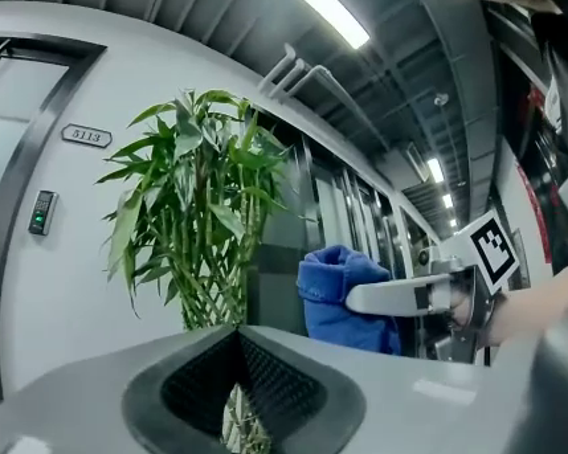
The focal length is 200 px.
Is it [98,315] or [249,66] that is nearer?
[98,315]

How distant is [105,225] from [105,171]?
269 millimetres

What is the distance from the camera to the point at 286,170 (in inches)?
67.59

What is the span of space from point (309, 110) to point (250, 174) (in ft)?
7.13

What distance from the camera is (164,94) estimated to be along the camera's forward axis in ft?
3.25

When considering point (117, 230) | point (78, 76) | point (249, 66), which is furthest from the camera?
point (249, 66)

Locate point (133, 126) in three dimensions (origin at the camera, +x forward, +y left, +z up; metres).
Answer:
(0.801, 0.774, 0.557)

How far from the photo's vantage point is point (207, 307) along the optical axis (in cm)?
47.7

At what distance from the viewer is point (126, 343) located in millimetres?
566

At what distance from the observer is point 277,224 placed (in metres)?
1.43

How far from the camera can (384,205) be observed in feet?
10.48

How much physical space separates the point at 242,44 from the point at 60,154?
1.95 metres

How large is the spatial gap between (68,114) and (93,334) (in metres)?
1.08

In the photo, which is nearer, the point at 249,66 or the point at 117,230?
the point at 117,230

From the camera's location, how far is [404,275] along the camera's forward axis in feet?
10.17

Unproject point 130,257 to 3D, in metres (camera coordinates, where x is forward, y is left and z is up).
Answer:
(0.326, 0.308, -0.064)

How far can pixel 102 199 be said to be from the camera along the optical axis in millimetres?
633

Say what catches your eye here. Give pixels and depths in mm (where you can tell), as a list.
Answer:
- plant [196,212]
- cloth [340,290]: 186 mm
